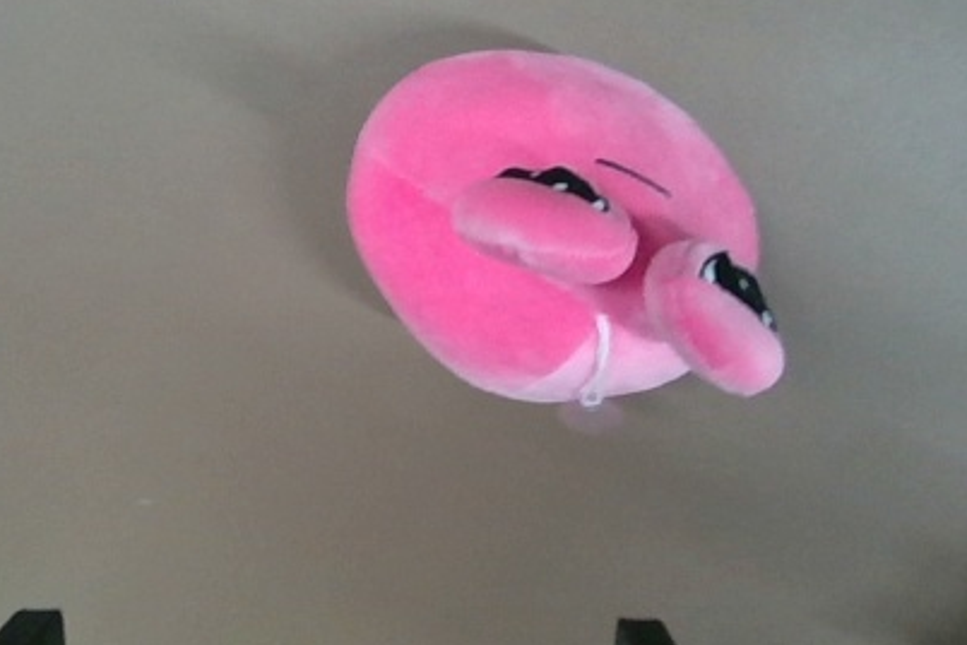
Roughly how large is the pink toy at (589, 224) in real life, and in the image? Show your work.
Physical size ≈ 17.7 cm
Endpoints: (358, 242), (753, 212)
Size in pixels = √((753 - 358)² + (242 - 212)²) = 396 px
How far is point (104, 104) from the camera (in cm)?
48.3
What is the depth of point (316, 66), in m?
0.471
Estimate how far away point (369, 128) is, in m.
0.431
